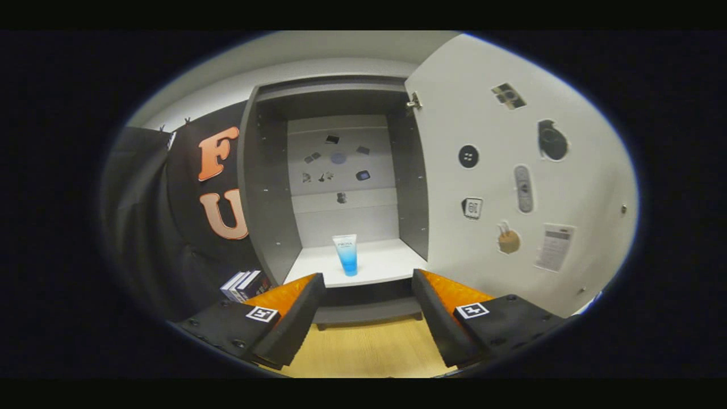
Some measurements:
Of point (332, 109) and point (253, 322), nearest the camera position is point (253, 322).
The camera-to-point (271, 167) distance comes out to four hundred thirty millimetres.
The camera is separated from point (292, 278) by four hundred twenty-three millimetres.
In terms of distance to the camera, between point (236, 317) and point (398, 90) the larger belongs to point (398, 90).
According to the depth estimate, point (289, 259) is four hundred eighty-five millimetres from the camera.
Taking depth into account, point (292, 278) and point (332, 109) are five hundred ninety-three millimetres apart.
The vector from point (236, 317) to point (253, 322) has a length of eleven millimetres.
